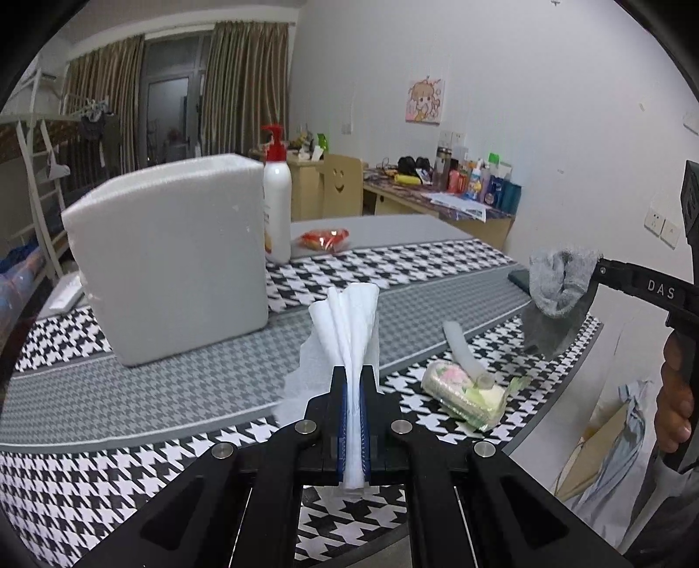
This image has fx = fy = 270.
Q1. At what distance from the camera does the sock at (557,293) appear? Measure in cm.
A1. 15.3 centimeters.

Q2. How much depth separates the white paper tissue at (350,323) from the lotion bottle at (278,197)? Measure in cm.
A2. 18.4 centimeters.

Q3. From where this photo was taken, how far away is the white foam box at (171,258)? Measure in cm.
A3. 17.3 centimeters.

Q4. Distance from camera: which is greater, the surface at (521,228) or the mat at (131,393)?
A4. The surface at (521,228).

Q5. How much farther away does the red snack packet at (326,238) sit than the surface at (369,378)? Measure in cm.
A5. 31.6 centimeters.

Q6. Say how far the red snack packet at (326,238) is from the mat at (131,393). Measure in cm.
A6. 35.1 centimeters.

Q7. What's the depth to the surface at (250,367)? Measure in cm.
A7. 22.4 centimeters.

